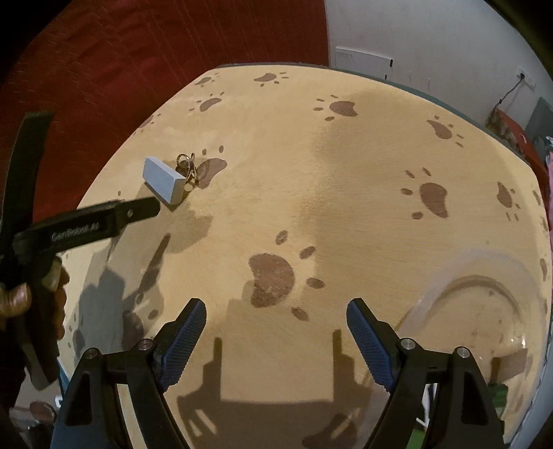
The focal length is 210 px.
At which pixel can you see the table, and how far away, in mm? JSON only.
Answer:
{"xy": [345, 180], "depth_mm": 189}

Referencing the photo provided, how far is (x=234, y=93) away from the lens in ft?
0.95

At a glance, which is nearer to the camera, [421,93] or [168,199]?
[168,199]

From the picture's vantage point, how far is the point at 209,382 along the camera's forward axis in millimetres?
140

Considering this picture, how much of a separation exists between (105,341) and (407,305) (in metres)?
0.30

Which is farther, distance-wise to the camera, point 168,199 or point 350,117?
point 350,117

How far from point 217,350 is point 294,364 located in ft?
0.20

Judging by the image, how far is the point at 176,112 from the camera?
307mm

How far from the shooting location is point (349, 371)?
12.9cm

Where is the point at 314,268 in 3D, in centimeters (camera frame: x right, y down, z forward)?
(2.8, 2.0, 16.3)

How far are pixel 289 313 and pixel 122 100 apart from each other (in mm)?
474

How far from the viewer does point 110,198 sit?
247mm

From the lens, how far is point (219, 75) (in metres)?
0.35

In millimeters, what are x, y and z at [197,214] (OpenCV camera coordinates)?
(-79, -29, 201)

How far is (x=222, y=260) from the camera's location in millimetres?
178

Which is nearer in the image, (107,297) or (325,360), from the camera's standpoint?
(325,360)

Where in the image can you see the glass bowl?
[484,310]

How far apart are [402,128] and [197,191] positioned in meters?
0.26

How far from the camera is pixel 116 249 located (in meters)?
0.21
